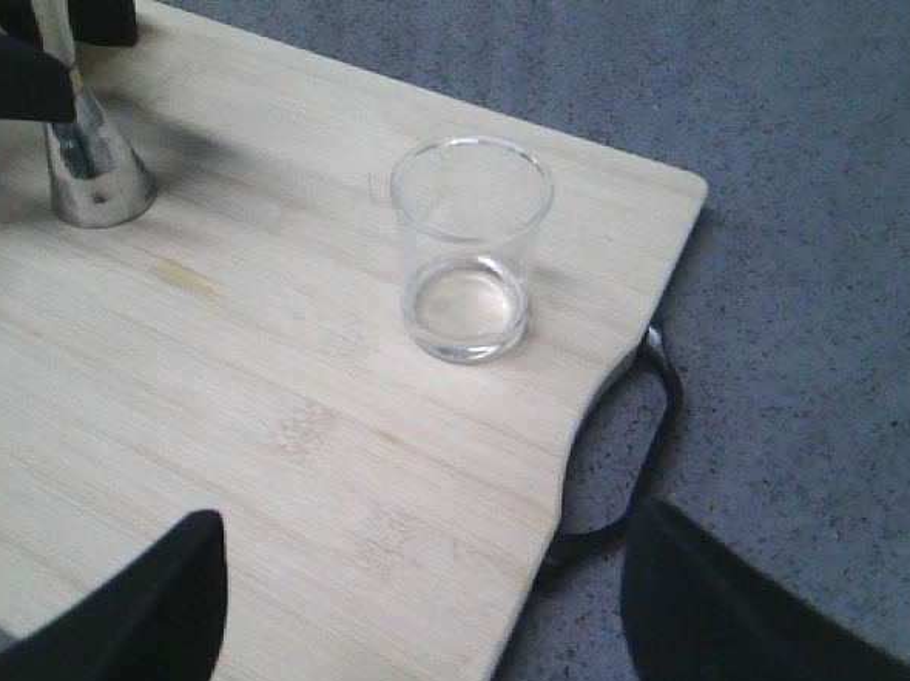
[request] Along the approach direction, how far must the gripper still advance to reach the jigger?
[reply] about 19.3 centimetres
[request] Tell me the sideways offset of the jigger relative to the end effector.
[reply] left by 12.3 centimetres
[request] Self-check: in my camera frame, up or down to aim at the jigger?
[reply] up
